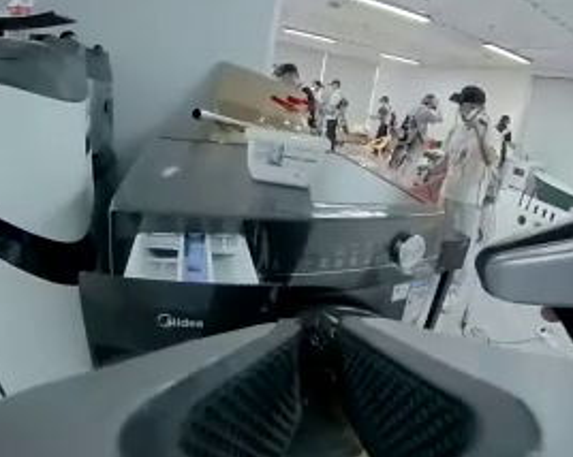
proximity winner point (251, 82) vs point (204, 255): point (204, 255)
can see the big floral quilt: no
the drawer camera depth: 45.6 centimetres
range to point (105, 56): 116.0 centimetres
